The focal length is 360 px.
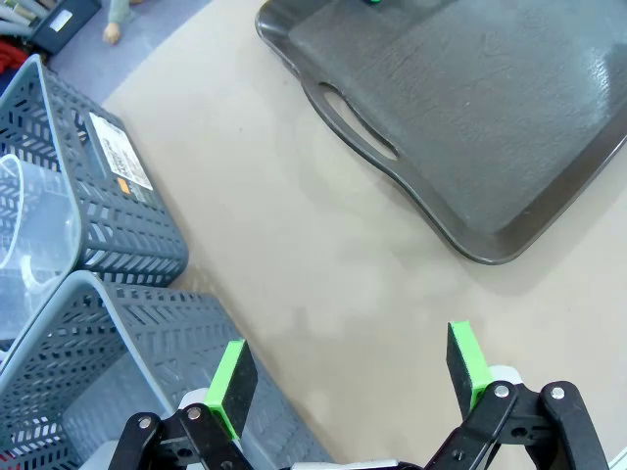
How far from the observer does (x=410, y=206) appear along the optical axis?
248 mm

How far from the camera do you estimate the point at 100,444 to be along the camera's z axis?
28.8 cm

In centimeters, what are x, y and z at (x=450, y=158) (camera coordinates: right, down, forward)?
(9.7, -6.0, 24.1)

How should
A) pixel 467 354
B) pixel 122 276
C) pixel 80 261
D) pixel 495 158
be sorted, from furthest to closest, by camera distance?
pixel 495 158, pixel 122 276, pixel 80 261, pixel 467 354

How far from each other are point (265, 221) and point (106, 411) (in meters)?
0.256

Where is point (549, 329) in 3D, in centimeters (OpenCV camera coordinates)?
(16.9, 6.4, 21.4)

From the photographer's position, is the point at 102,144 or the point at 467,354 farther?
the point at 102,144

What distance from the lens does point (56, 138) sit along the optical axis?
17.8 cm

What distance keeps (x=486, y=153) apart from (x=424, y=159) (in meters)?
0.047

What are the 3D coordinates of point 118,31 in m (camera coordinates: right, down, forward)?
(-1.144, -1.206, 1.577)

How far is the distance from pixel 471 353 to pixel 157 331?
0.500ft

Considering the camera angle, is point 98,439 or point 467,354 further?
point 98,439

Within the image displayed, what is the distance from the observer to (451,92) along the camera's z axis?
0.244 metres

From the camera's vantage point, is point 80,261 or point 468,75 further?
point 468,75

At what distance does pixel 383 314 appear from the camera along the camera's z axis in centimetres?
24.5

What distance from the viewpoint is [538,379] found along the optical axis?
212mm

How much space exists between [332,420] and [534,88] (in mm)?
303

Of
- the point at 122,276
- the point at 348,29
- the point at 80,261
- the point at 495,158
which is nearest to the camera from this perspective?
the point at 80,261

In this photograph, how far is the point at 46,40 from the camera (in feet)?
5.506

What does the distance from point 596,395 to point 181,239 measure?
36.3cm

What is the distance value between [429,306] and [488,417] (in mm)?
164

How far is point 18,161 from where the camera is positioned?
19.8 cm

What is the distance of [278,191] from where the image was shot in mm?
274
